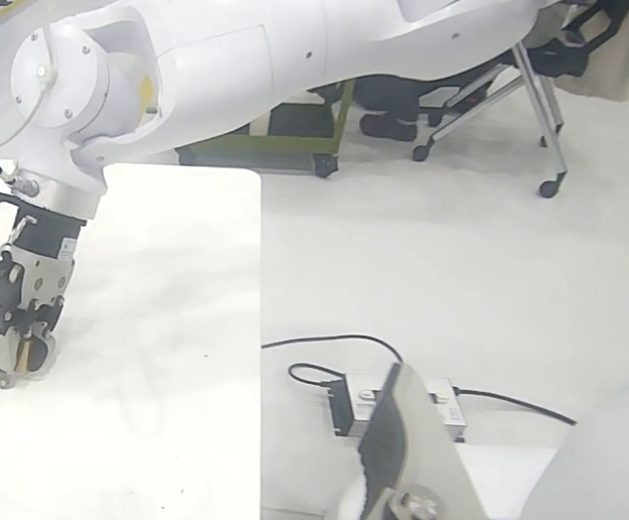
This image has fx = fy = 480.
how far is it pixel (441,356) to the padlock seen at (24,357)
Use inches. Digits only. 46.9
Which is nearer to us in this shot, pixel (291,220) or the padlock seen at (24,357)? padlock seen at (24,357)
Looking at this photo, what's the depth of pixel (224,23), in inches? Digits only. 14.0
Is pixel (501,349) farther from the camera than pixel (125,217)? Yes
Is pixel (441,356) out past 30 inches from the camera? Yes
Guess how far pixel (598,366) is from the lens. Use inches. Digits only. 58.3
distance from camera to pixel (192,331), in inches? Digits only. 19.3
What's the distance between pixel (501,349) and pixel (224,23), in inches? Digits only. 51.3
